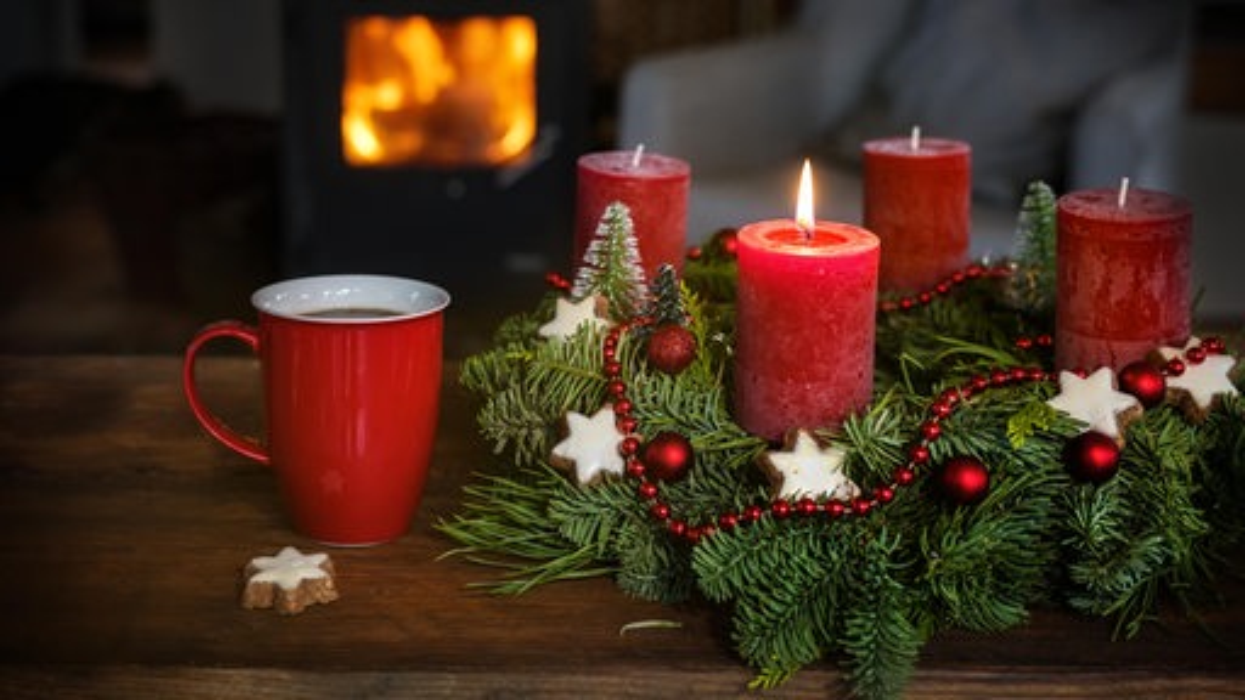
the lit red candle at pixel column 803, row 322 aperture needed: 0.06 m
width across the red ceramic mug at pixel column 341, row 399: 0.12 m
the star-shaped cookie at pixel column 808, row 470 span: 0.05 m
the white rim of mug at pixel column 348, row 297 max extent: 0.10 m
